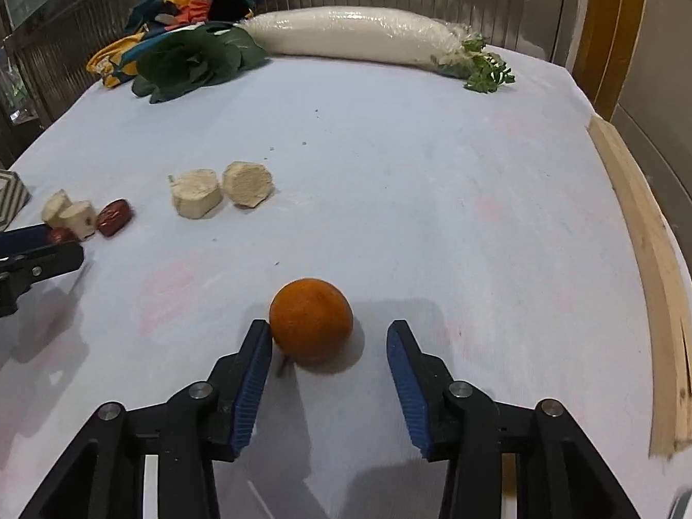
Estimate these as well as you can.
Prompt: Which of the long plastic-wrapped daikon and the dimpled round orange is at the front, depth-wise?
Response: The dimpled round orange

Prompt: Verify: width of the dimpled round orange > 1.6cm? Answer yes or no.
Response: Yes

